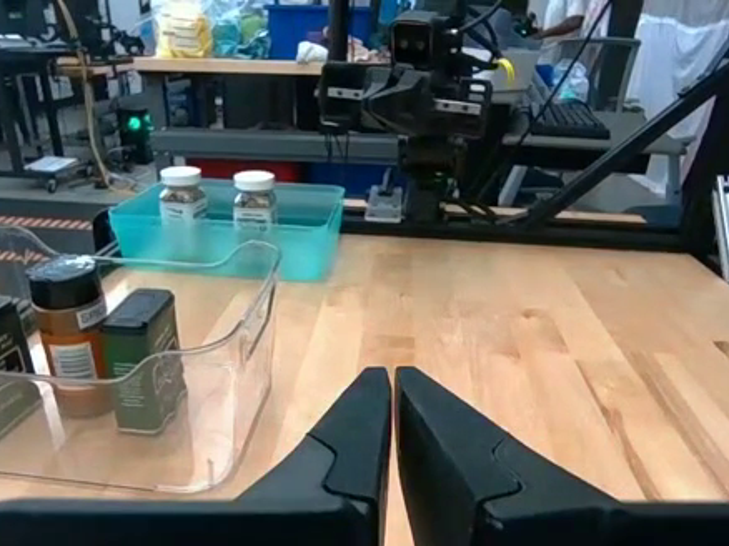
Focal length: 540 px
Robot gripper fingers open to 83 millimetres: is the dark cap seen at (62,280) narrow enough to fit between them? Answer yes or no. Yes
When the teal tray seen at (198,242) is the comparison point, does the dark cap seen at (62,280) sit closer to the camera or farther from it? Closer
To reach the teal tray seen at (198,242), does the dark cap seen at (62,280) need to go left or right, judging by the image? Right
